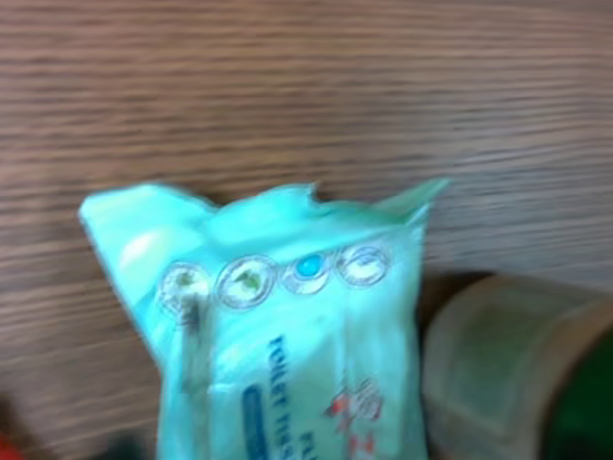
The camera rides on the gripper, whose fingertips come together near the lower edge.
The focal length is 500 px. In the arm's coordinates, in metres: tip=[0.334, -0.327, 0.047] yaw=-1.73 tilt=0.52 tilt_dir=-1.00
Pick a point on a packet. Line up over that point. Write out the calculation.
Packet: pixel (267, 283)
Going straight down, the gripper lands at: (302, 398)
Offset right in the image ≈ -0.010 m
Offset up in the image ≈ 0.029 m
Image right, in the arm's axes = (cos(yaw), sin(yaw)) = (cos(-1.73), sin(-1.73)) = (-0.159, -0.987)
Image up, in the arm's axes = (-sin(yaw), cos(yaw)) = (0.987, -0.159)
Move = offset right × image right + offset up × image up = -0.010 × (-0.159, -0.987) + 0.029 × (0.987, -0.159) = (0.030, 0.005) m
Goal = tip + move = (0.334, -0.327) + (0.030, 0.005) = (0.364, -0.322) m
Distance to move = √(0.030² + 0.005²) = 0.030 m
Lined up already (within 0.02 m)? 0.030 ≥ 0.02, so no
